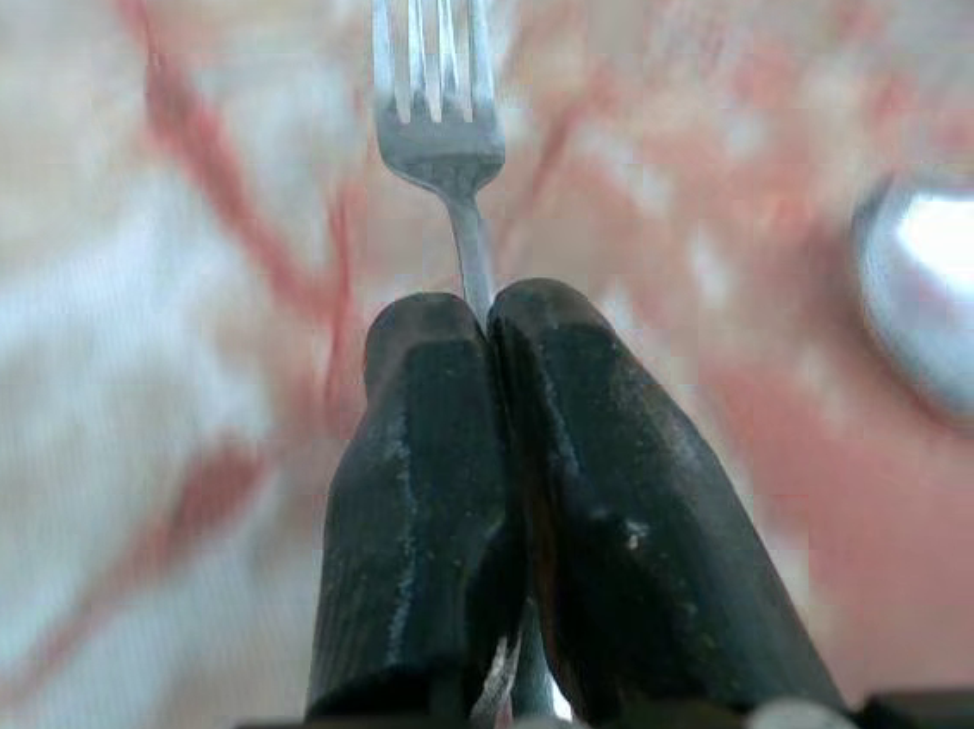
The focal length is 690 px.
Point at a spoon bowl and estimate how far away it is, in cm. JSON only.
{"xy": [923, 288], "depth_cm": 12.5}
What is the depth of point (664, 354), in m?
0.142
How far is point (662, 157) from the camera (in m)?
0.186
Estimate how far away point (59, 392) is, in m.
0.143
